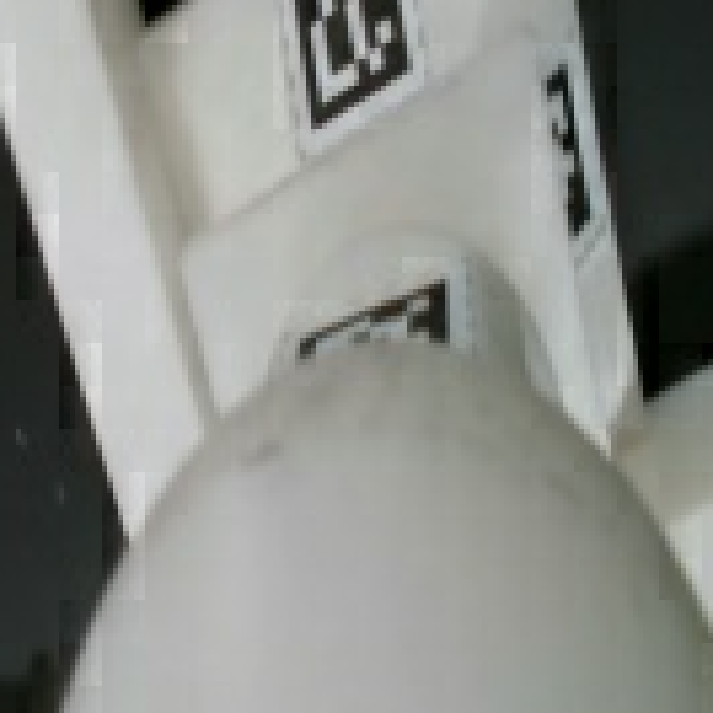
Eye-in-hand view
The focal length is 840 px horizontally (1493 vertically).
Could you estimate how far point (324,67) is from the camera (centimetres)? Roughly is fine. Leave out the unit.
16

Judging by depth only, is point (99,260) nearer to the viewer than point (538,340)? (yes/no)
no

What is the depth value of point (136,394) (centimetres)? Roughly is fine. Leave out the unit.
16

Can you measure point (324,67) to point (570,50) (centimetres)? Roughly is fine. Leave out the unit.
5

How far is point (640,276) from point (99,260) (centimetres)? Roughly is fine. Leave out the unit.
12

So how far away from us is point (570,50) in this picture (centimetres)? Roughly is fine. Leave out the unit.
17

